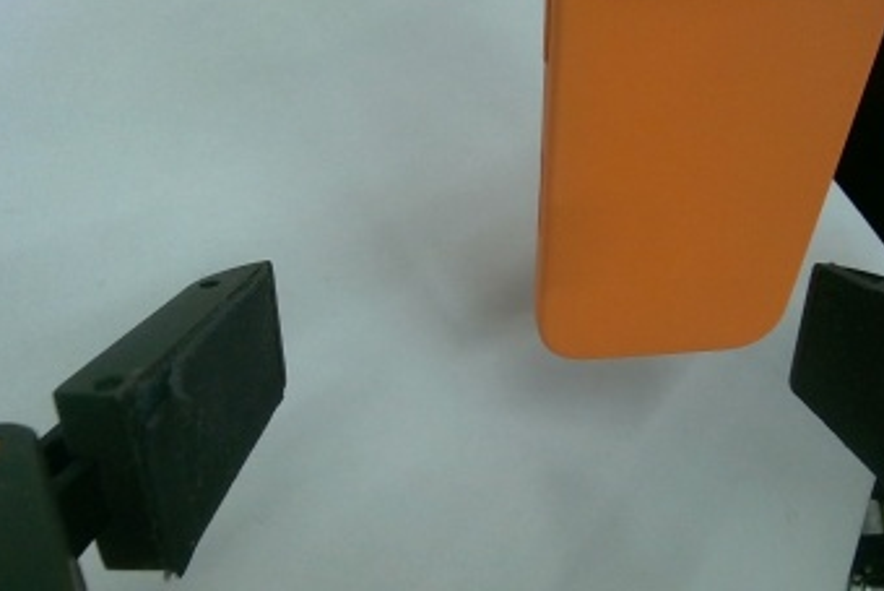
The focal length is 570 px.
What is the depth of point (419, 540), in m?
0.164
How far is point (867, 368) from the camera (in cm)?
8.5
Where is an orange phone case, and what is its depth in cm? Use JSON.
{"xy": [711, 58], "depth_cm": 12.2}
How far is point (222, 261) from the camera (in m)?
0.167
